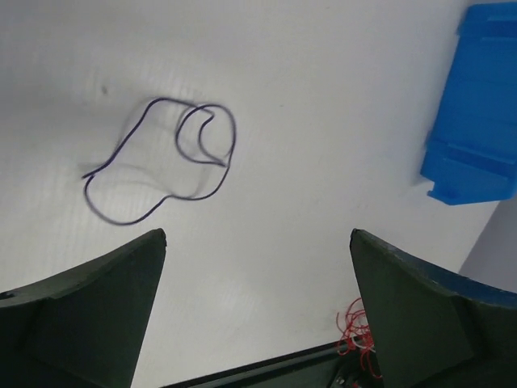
The blue divided bin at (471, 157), left or right of the fingertips, and how much? Answer in a sentence.
That's 25.1 centimeters right.

How much distance separates the camera from the blue divided bin? Tell me briefly.
Depth: 37.2 centimeters.

